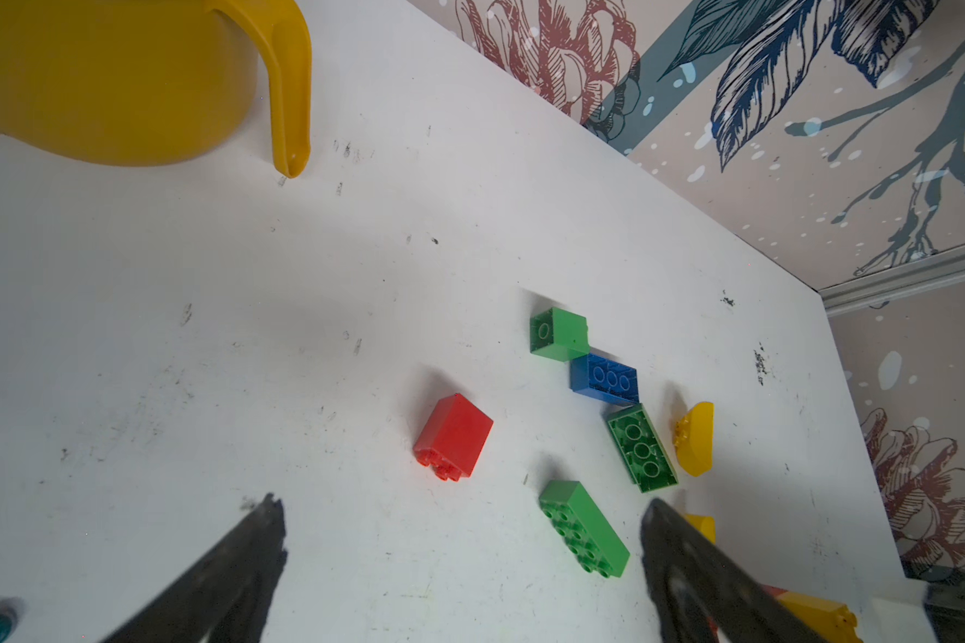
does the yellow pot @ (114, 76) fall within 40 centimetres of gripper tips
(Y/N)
Y

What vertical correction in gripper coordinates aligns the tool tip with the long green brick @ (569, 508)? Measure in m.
down: 0.145 metres

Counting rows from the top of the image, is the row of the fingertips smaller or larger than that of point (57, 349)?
larger

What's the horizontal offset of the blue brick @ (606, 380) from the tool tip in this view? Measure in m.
right: 0.131 metres

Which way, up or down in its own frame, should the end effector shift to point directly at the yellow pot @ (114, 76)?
up

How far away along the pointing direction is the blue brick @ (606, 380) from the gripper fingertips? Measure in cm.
20.3 centimetres

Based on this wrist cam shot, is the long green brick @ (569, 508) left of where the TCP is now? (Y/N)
N

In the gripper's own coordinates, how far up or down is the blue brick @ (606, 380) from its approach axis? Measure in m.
down: 0.114 metres

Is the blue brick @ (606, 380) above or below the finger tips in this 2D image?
above

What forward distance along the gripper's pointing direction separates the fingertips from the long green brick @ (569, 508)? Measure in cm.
10.8 centimetres

